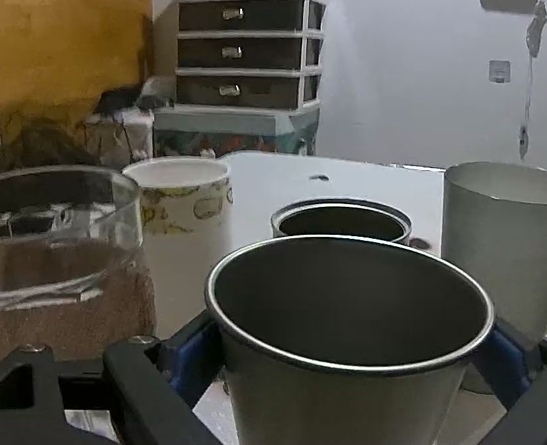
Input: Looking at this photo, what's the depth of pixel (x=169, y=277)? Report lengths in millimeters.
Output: 263 mm from the camera.
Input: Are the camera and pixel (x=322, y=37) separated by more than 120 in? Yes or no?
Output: no
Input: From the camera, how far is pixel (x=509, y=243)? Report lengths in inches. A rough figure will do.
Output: Approximately 8 in.
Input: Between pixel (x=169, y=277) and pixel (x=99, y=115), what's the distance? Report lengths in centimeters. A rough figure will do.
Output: Best guess: 107 cm.
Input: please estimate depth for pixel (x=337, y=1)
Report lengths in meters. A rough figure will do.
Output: Approximately 1.19 m.
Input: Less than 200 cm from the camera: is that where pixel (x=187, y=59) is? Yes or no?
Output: yes
